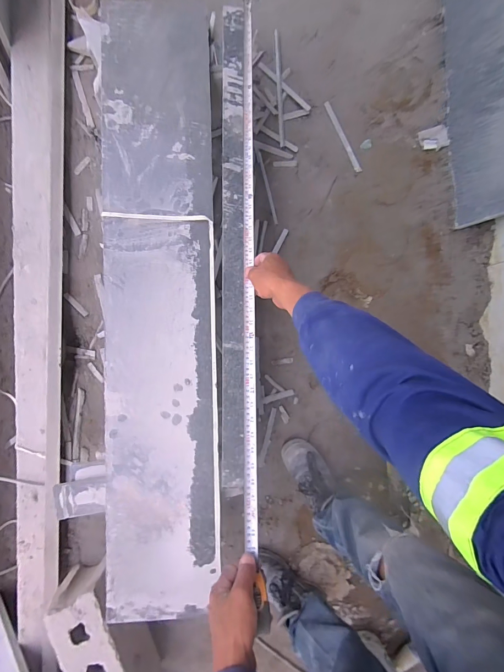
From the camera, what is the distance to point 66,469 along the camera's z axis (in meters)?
0.995

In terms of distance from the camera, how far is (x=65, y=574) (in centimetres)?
99.4

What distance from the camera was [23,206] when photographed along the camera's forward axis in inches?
39.19

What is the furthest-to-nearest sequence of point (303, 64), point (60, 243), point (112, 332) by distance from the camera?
point (303, 64) → point (60, 243) → point (112, 332)

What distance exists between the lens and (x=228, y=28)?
86.0 centimetres

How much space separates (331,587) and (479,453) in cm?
113.8

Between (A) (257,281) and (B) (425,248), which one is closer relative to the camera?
(A) (257,281)

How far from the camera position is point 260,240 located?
1062 millimetres

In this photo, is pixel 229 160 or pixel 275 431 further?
pixel 275 431

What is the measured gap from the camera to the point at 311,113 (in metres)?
1.093

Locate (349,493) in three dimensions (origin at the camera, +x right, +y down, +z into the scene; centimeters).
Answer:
(30.5, 49.2, 102.1)

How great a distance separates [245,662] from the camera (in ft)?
1.306

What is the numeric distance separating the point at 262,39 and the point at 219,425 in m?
1.227

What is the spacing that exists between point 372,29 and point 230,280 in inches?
41.61

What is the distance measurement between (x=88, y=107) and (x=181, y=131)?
1.530 feet

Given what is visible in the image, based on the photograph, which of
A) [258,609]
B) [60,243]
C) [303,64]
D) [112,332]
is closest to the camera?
[258,609]

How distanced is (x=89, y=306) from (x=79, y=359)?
17.3 centimetres

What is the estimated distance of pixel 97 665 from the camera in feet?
2.807

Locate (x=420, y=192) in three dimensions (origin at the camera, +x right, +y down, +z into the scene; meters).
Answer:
(0.560, -0.479, 1.089)

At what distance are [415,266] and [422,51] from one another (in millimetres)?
755

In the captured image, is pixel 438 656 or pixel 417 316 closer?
pixel 438 656

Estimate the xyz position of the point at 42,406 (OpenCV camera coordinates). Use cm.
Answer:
(-64.7, 21.8, 101.1)

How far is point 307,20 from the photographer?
3.573 feet
